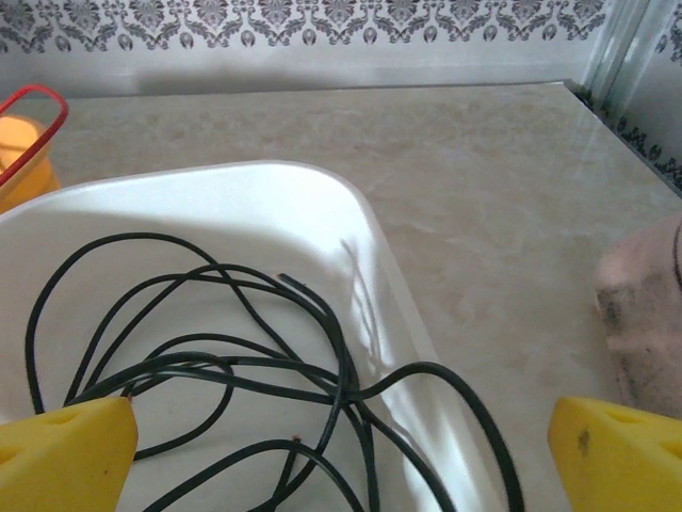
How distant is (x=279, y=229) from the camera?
0.693 ft

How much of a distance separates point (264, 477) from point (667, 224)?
0.18 m

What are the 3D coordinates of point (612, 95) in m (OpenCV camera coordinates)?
(0.279, -0.170, 0.427)

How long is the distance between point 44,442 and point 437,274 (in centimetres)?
19.8

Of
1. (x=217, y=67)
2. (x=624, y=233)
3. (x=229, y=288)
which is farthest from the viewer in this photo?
(x=217, y=67)

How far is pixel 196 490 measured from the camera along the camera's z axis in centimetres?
15.4

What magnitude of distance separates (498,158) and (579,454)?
10.91 inches

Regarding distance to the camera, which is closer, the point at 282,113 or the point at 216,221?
the point at 216,221

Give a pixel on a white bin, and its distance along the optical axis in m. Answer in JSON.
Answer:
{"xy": [321, 202], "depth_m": 0.193}

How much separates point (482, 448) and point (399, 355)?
6.4 cm

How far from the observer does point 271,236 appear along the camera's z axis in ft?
0.70

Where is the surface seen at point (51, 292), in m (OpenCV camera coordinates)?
(-0.129, 0.014, 0.185)

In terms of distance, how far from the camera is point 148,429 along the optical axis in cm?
17.1

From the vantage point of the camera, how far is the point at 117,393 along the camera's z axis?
0.18 metres

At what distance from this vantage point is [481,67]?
433 mm

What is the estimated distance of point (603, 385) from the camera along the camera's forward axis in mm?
186

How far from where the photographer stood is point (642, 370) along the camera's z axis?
0.16 m

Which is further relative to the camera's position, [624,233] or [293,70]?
[293,70]
